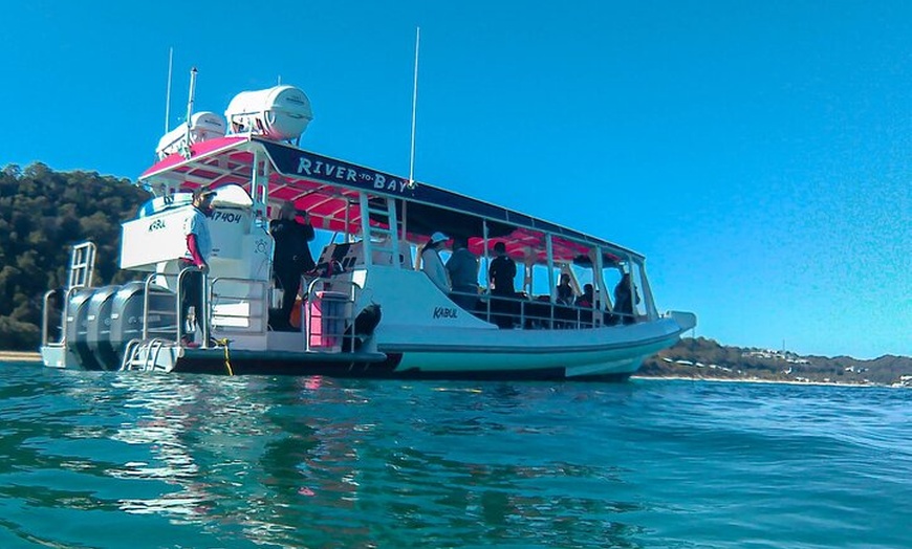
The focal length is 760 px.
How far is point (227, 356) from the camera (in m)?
7.746
